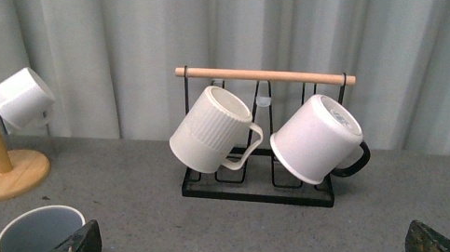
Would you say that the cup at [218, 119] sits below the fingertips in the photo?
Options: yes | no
no
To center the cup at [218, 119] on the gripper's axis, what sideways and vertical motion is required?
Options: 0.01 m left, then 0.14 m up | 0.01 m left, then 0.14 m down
0.01 m left, then 0.14 m down
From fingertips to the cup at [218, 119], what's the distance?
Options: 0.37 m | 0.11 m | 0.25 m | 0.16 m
0.37 m
